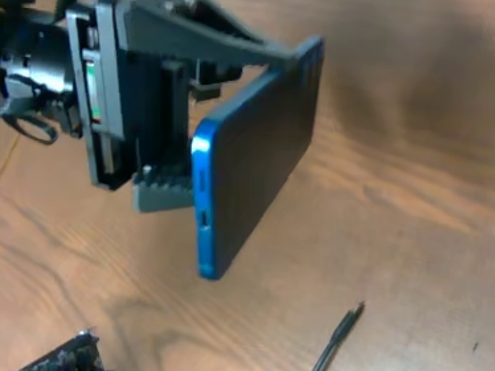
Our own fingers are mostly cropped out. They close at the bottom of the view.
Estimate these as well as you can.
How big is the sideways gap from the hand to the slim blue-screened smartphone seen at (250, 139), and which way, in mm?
Left by 22 millimeters.

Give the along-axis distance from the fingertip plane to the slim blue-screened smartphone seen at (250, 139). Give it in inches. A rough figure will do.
4 inches.

